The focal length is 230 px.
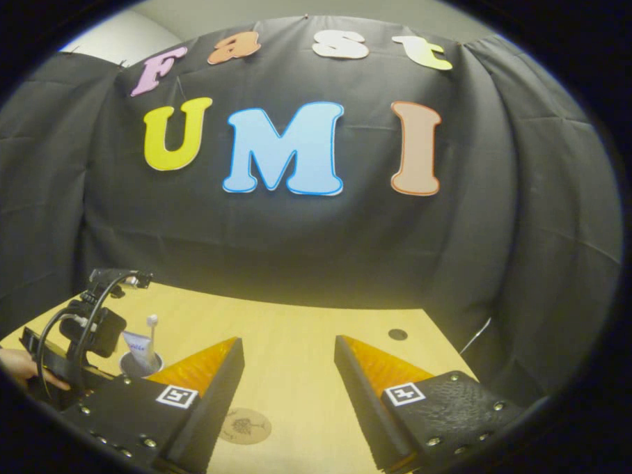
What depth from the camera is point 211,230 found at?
677 millimetres

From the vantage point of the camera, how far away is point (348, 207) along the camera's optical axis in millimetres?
615

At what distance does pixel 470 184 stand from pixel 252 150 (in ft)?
2.244

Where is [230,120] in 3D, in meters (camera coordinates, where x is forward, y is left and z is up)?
(0.612, 0.270, 0.444)

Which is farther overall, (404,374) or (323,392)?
(323,392)

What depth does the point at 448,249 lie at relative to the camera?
61.1 centimetres

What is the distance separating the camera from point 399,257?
0.637 meters

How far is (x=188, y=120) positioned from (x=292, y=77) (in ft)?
1.355

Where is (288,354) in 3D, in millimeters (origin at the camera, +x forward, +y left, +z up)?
(444, 56, -305)

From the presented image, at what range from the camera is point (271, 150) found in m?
0.612

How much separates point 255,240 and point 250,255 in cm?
5.7

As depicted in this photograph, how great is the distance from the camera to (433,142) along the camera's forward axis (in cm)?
54.5

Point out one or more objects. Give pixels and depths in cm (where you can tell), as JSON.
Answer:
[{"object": "desktop", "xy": [291, 321], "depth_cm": 58.5}, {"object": "coaster", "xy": [243, 425]}, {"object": "cup", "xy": [141, 363]}, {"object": "black cloth wall", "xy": [291, 244], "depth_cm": 65.5}]

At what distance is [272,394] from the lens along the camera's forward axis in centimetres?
31.5

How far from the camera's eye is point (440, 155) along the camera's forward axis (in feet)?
1.826

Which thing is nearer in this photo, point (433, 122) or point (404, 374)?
point (404, 374)

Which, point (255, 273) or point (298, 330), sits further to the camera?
point (255, 273)

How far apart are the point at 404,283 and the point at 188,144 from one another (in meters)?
0.901
